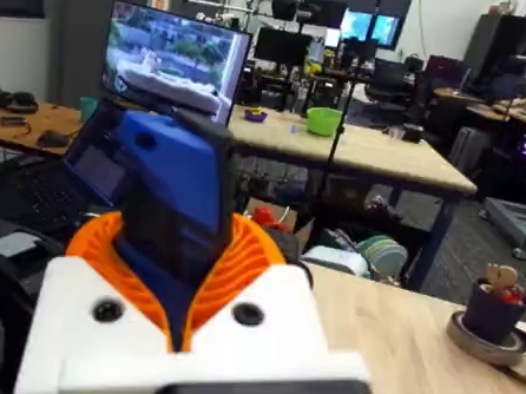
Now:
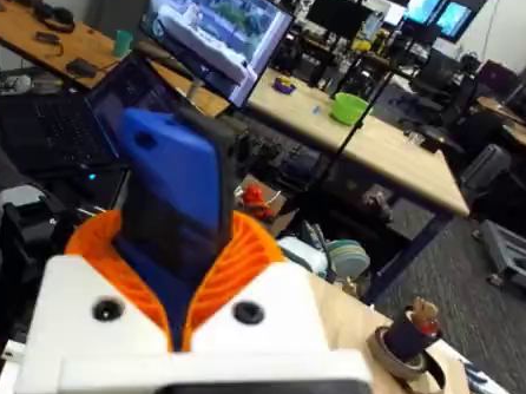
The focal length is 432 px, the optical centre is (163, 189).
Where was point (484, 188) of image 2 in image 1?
[472, 169]
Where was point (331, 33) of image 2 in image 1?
[282, 66]
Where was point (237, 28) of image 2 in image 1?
[198, 61]
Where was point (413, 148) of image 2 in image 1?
[397, 142]
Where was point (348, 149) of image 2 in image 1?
[337, 156]
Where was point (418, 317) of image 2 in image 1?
[496, 287]
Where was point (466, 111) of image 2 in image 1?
[428, 104]
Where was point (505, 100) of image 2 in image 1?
[459, 86]
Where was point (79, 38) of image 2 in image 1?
[45, 115]
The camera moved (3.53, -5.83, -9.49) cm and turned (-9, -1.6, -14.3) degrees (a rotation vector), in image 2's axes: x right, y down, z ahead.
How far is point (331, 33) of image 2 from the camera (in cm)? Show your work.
Same point in image 1: (282, 66)
Lens distortion: small
Corrected for the turn = (282, 66) rotated by (9, 1.6, 14.3) degrees = (339, 26)
Parallax in x = 339 - 331 = 8 px, too small to triangulate
Depth by eye ~ 439.8 cm
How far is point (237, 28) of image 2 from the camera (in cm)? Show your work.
Same point in image 1: (198, 61)
Lens distortion: small
Corrected for the turn = (198, 61) rotated by (9, 1.6, 14.3) degrees = (254, -2)
Parallax in y = -2 - 28 = -30 px
Pixels from centre = -2 - 189 = -191 px
Depth = (focal length * move down - pixels from centre * move ahead) / parallax = (432 * (-5.83) - (-191) * (-9.49)) / (-30) = (-2518.56 - 1812.59) / (-30) = -4331.15 / (-30) = 144.4 cm
